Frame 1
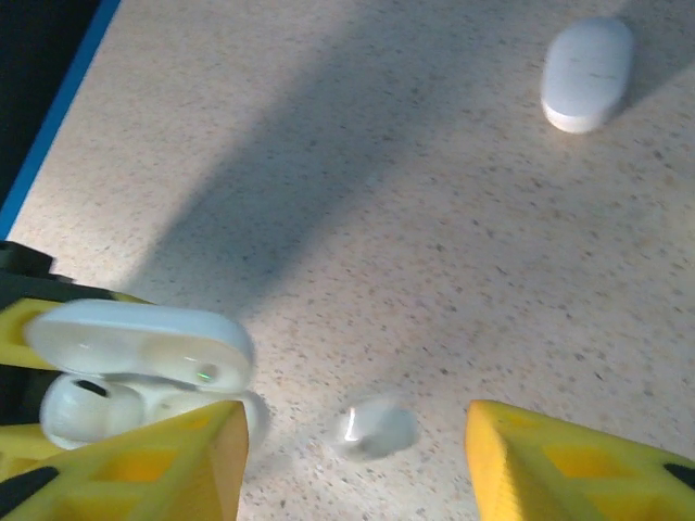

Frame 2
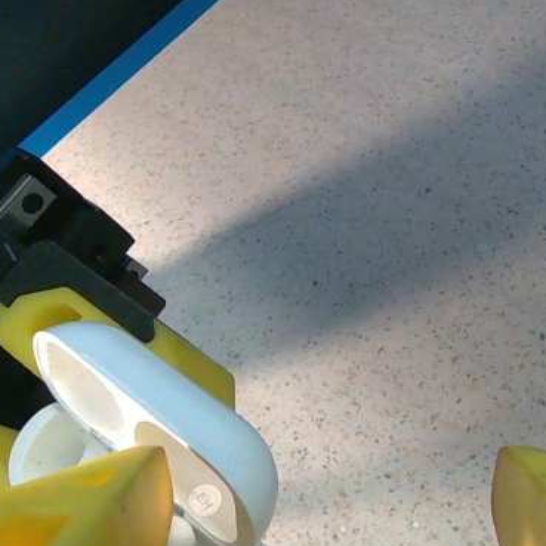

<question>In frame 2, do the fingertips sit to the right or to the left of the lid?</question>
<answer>right</answer>
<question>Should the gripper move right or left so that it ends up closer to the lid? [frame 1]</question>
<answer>left</answer>
